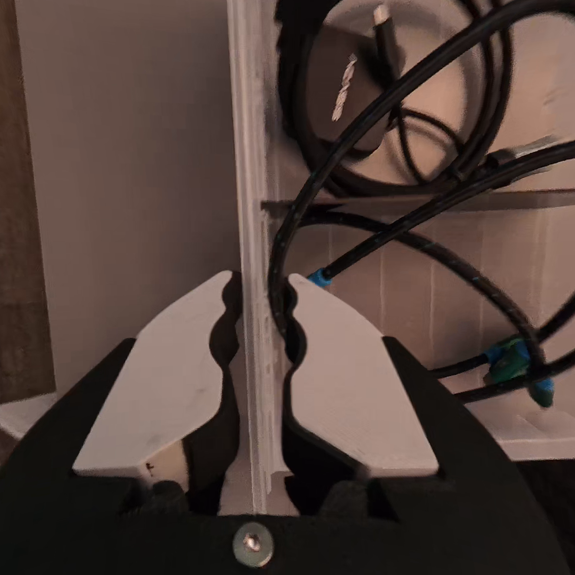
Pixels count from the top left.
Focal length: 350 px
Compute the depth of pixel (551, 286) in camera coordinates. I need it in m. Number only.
0.249
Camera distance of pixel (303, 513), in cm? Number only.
25.0
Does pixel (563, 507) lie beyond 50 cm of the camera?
Nope.
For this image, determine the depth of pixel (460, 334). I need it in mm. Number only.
251
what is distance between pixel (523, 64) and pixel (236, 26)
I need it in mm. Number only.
203
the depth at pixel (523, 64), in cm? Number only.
23.3
